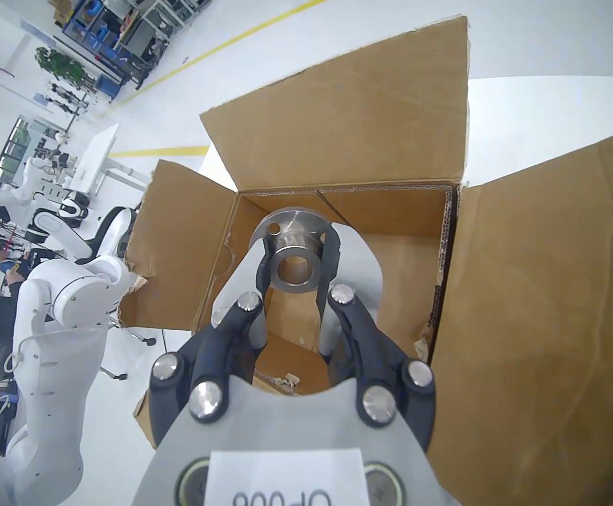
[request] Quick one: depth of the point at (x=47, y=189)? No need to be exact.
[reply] approx. 3164 mm
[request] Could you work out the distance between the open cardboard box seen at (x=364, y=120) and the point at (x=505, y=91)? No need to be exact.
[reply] approx. 326 mm
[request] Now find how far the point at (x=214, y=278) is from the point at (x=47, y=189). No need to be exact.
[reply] approx. 4637 mm
